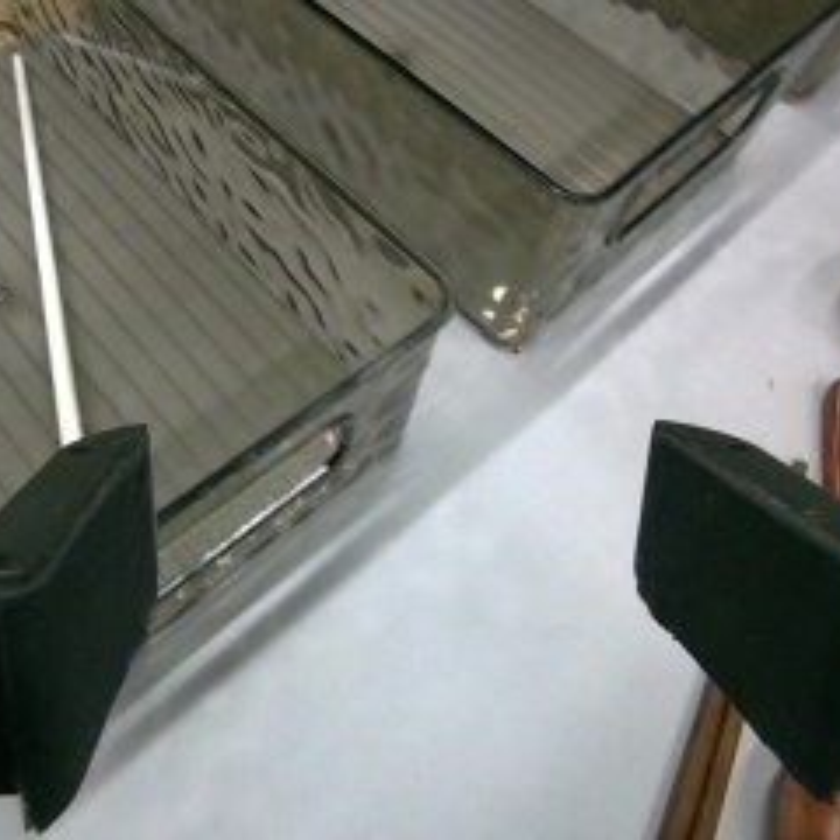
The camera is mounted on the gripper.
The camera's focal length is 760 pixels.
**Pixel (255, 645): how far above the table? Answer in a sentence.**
Its height is 0.0 centimetres.

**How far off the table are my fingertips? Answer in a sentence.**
The drop is 12.1 centimetres.

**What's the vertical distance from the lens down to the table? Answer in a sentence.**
The camera is at 22.6 centimetres.

